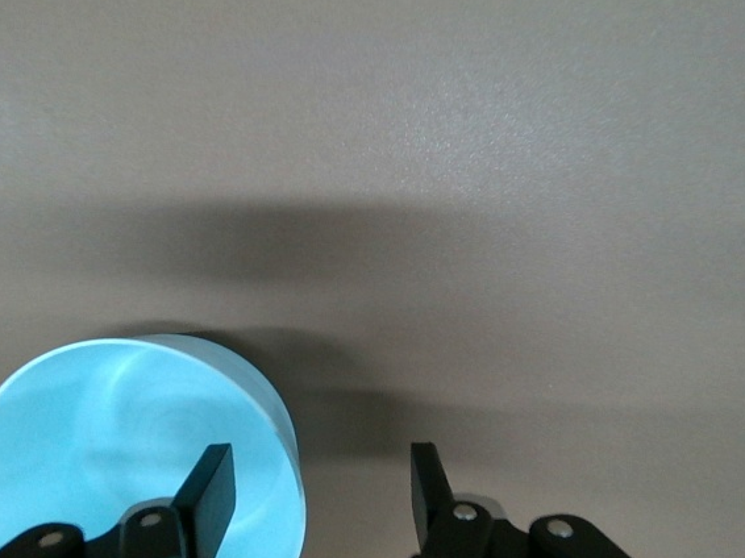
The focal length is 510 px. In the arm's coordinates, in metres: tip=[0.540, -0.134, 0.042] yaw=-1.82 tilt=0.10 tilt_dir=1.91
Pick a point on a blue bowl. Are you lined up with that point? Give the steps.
Blue bowl: pixel (96, 429)
Spot straight below the gripper: (340, 408)
Error right in the image: about -0.106 m
Error up in the image: about -0.008 m
Image right, in the arm's axes = (cos(yaw), sin(yaw)) = (cos(-1.82), sin(-1.82)) = (-0.247, -0.969)
Image up, in the arm's axes = (-sin(yaw), cos(yaw)) = (0.969, -0.247)
Move = error right * image right + error up * image up = -0.106 * (-0.247, -0.969) + (-0.008) * (0.969, -0.247) = (0.018, 0.105) m
New position = tip + move = (0.540, -0.134) + (0.018, 0.105) = (0.558, -0.029) m
Length of the move = sqrt(0.018^2 + 0.105^2) = 0.107 m
Lined up (within 0.02 m)? 0.107 >= 0.02, so no
